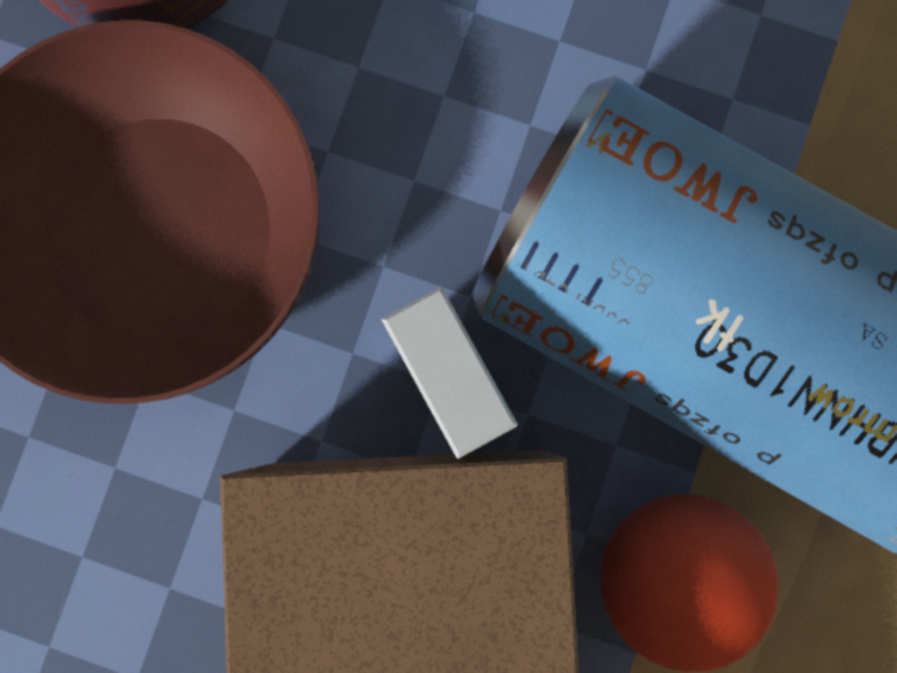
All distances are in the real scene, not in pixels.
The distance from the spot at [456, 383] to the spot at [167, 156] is 12 centimetres.
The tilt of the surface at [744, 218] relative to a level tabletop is 18°.
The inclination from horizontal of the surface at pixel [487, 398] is 0°.
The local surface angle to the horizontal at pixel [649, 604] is 37°.
